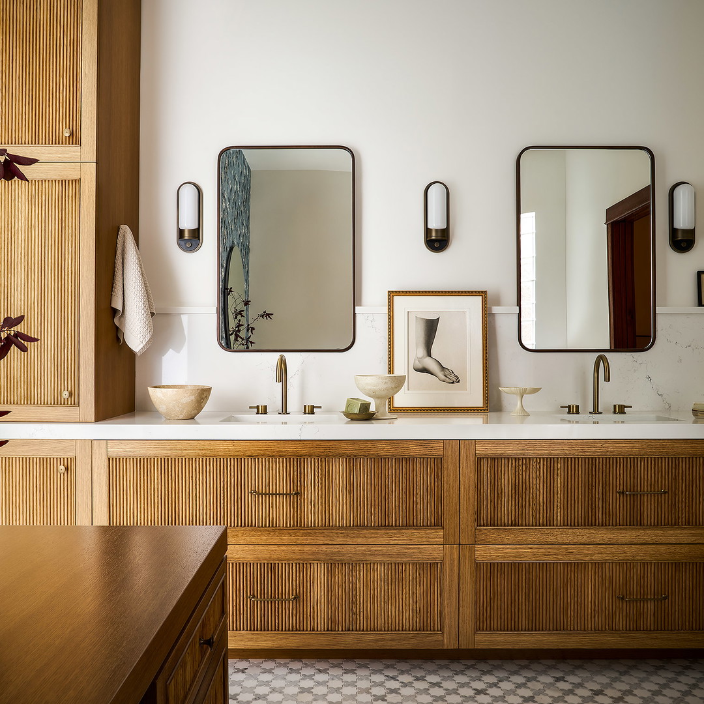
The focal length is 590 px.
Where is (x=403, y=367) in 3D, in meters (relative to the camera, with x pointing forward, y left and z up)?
(2.63, -0.23, -0.07)

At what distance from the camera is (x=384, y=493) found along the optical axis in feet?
6.91

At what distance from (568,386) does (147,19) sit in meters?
2.51

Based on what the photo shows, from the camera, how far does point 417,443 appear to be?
211 centimetres

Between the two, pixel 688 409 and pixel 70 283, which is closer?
pixel 70 283

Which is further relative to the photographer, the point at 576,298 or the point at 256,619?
the point at 576,298

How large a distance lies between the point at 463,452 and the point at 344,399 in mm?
706

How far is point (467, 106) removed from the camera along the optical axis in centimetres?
266

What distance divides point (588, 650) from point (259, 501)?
1.34 metres

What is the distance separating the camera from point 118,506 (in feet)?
6.94

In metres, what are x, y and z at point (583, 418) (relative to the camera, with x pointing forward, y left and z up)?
(2.45, -0.96, -0.27)

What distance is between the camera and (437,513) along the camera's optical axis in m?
2.11

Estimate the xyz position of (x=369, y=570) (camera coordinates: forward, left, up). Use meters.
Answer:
(2.10, -0.06, -0.77)

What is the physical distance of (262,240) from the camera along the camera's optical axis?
8.67 feet

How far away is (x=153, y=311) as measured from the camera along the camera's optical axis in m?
2.59

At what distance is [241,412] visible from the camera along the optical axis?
2.63 metres

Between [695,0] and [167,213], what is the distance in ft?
8.44

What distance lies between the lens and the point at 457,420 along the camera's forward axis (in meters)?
2.27

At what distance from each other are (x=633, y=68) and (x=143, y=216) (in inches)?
91.0

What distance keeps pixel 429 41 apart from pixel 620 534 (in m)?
2.20

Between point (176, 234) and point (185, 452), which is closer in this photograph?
point (185, 452)
